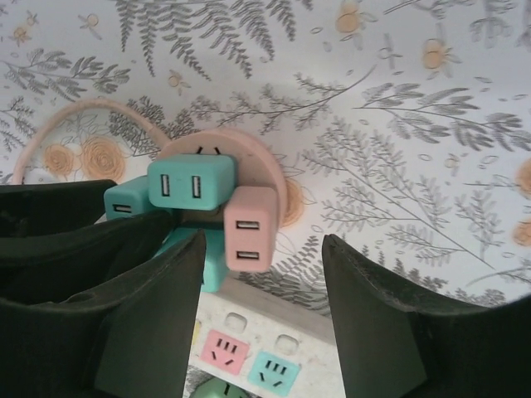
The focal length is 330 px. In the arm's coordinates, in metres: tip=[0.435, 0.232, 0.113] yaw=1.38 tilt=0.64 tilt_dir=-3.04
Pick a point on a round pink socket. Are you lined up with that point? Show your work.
Round pink socket: at (259, 167)
Spot straight below the gripper: (274, 221)
Error right in the picture ≈ -0.018 m
Error up in the picture ≈ 0.022 m
Picture right, in the arm's axes = (cos(yaw), sin(yaw)) = (cos(1.38), sin(1.38)) = (0.190, 0.982)
Picture up, in the arm's axes = (-sin(yaw), cos(yaw)) = (-0.982, 0.190)
Move = error right · picture right + error up · picture up = -0.018 · (0.190, 0.982) + 0.022 · (-0.982, 0.190) = (-0.025, -0.013) m
Goal = tip + move = (0.435, 0.232) + (-0.025, -0.013) = (0.410, 0.219) m
Distance to move = √((-0.025)² + (-0.013)²) = 0.028 m
Lined up (within 0.02 m)? 0.028 ≥ 0.02, so no
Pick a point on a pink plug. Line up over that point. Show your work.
Pink plug: at (251, 211)
Spot straight below the gripper: (274, 221)
Error right in the picture ≈ -0.011 m
Error up in the picture ≈ 0.006 m
Picture right, in the arm's axes = (cos(yaw), sin(yaw)) = (cos(1.38), sin(1.38)) = (0.190, 0.982)
Picture up, in the arm's axes = (-sin(yaw), cos(yaw)) = (-0.982, 0.190)
Move = error right · picture right + error up · picture up = -0.011 · (0.190, 0.982) + 0.006 · (-0.982, 0.190) = (-0.008, -0.010) m
Goal = tip + move = (0.435, 0.232) + (-0.008, -0.010) = (0.427, 0.222) m
Distance to move = √((-0.008)² + (-0.010)²) = 0.013 m
Lined up before the move (within 0.02 m)? 0.013 < 0.02, so yes
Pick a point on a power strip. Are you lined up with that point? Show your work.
Power strip: at (241, 318)
Spot straight below the gripper: (274, 221)
Error right in the picture ≈ -0.034 m
Error up in the picture ≈ -0.095 m
Picture right, in the arm's axes = (cos(yaw), sin(yaw)) = (cos(1.38), sin(1.38)) = (0.190, 0.982)
Picture up, in the arm's axes = (-sin(yaw), cos(yaw)) = (-0.982, 0.190)
Move = error right · picture right + error up · picture up = -0.034 · (0.190, 0.982) + (-0.095) · (-0.982, 0.190) = (0.087, -0.051) m
Goal = tip + move = (0.435, 0.232) + (0.087, -0.051) = (0.522, 0.181) m
Distance to move = √(0.087² + (-0.051)²) = 0.101 m
Lined up (within 0.02 m)? 0.101 ≥ 0.02, so no
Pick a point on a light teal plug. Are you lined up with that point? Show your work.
Light teal plug: at (183, 182)
Spot straight below the gripper: (274, 221)
Error right in the picture ≈ -0.049 m
Error up in the picture ≈ 0.020 m
Picture right, in the arm's axes = (cos(yaw), sin(yaw)) = (cos(1.38), sin(1.38)) = (0.190, 0.982)
Picture up, in the arm's axes = (-sin(yaw), cos(yaw)) = (-0.982, 0.190)
Move = error right · picture right + error up · picture up = -0.049 · (0.190, 0.982) + 0.020 · (-0.982, 0.190) = (-0.029, -0.044) m
Goal = tip + move = (0.435, 0.232) + (-0.029, -0.044) = (0.406, 0.188) m
Distance to move = √((-0.029)² + (-0.044)²) = 0.053 m
Lined up (within 0.02 m)? 0.053 ≥ 0.02, so no
